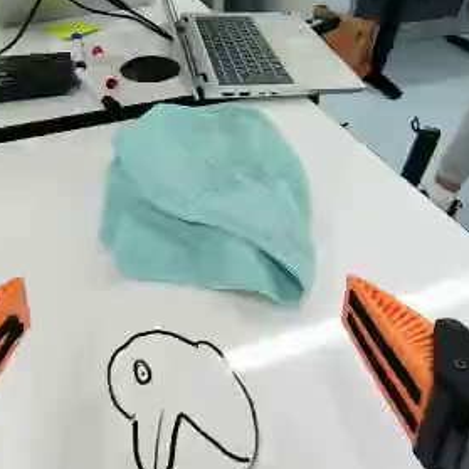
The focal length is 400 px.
Q: Based on the image, is the crumpled green towel at (x=207, y=202) less than 3.6 inches across? Answer yes or no.
A: no
Q: Which direction on screen, down or up, brings the crumpled green towel at (x=207, y=202) to the black line drawing?
A: down
